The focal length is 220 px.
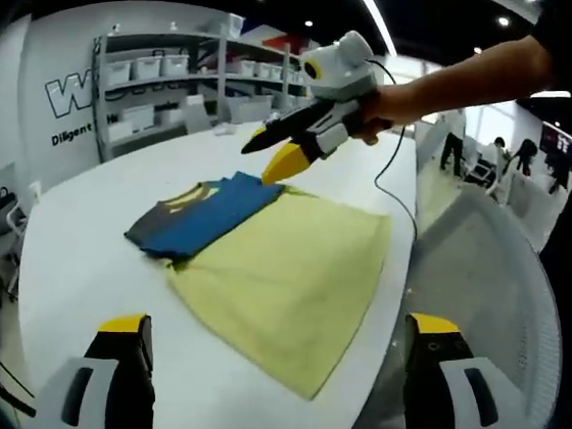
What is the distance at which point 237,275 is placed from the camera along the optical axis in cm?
27.5

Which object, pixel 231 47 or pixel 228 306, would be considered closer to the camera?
pixel 228 306

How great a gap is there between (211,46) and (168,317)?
11.199 feet

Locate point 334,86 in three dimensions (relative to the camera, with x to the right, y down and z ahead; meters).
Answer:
(0.052, -0.137, 0.199)

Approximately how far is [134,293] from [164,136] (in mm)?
2772

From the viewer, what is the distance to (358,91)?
0.205 m

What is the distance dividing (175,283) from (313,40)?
589.7cm

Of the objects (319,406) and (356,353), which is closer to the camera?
(319,406)

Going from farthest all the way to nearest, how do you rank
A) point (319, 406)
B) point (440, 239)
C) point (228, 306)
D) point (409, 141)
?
point (409, 141) > point (440, 239) > point (228, 306) > point (319, 406)

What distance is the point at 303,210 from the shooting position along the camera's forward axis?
43.0 cm

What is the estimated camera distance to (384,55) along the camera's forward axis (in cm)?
414.3

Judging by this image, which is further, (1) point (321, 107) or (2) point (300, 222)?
(2) point (300, 222)

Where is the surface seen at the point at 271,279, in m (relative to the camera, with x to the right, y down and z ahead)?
(-0.019, 0.084, 0.274)

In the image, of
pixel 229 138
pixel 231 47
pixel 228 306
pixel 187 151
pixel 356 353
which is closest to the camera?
pixel 356 353

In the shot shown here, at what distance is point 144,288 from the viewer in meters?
0.235

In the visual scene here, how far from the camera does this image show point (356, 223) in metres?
0.401

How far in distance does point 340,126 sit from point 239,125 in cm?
141.2

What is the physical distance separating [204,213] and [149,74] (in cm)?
215.1

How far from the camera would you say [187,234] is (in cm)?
33.5

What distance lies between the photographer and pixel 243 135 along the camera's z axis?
1.087 meters

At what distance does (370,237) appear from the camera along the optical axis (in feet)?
1.197

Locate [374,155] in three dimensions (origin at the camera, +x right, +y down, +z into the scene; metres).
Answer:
(0.393, -0.263, 0.887)

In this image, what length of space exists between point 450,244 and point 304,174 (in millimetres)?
427
